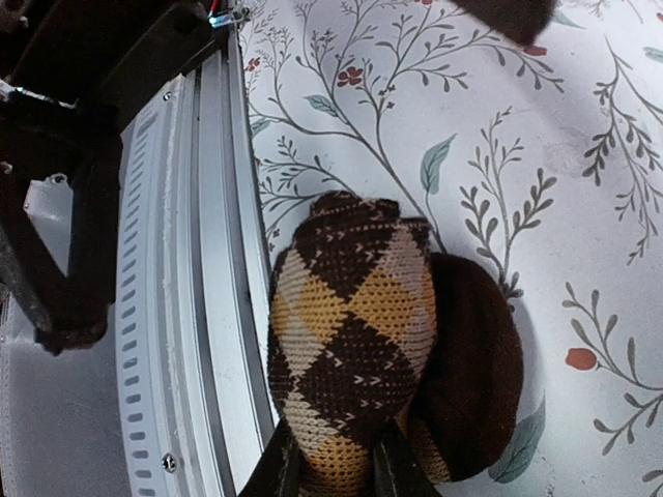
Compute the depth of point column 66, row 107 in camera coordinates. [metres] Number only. 0.085
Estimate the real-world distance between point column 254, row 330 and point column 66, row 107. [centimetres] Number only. 11.5
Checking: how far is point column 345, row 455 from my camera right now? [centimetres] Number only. 6.8
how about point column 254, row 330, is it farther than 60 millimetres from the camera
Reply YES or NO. YES.
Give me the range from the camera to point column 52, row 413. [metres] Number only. 0.220
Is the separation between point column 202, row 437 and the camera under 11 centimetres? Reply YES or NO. NO.
